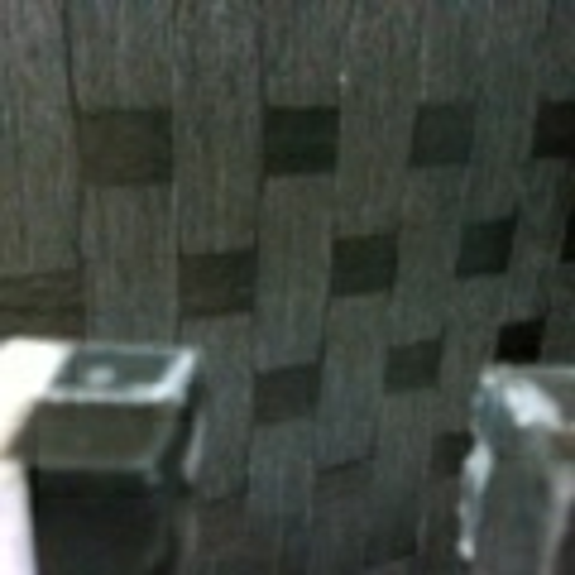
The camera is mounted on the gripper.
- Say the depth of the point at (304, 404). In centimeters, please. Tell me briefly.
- Roughly 35.0 cm.
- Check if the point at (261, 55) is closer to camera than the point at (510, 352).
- Yes
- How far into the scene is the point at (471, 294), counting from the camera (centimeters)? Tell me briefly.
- 37.6 cm, roughly.
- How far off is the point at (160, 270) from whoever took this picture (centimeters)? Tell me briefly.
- Somewhere near 29.2 cm.
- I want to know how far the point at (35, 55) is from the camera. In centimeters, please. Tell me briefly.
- 24.8 cm from the camera.
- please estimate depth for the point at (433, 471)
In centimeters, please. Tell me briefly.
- Estimated at 40.9 cm.
